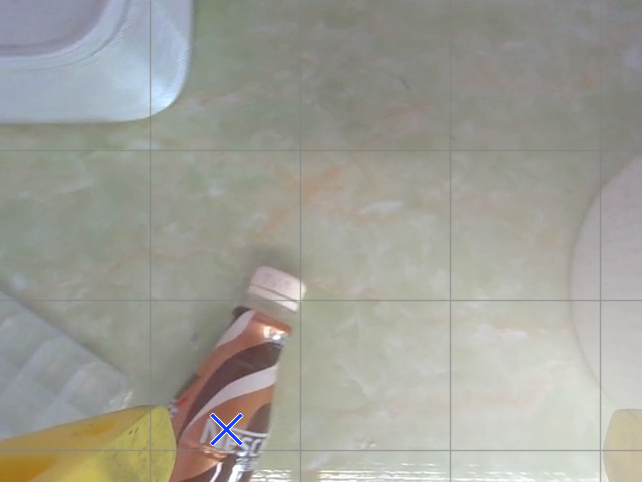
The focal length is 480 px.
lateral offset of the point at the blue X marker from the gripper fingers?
Roughly 8.5 cm to the left for the point at the blue X marker.

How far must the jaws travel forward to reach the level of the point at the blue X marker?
10.2 cm forward.

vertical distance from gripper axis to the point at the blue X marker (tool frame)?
Move 12.9 cm down.

